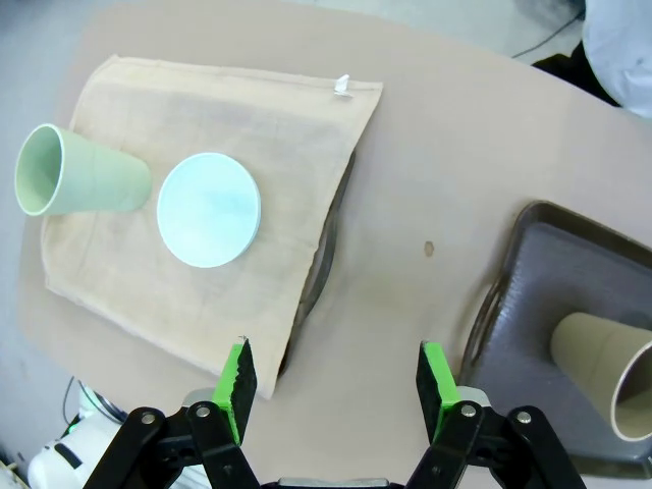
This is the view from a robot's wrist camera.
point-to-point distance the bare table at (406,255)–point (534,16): 130.7 centimeters
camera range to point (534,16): 100.4 centimeters
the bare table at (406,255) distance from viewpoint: 36.7 centimeters
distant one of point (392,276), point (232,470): point (392,276)
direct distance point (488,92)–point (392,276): 21.9 centimeters
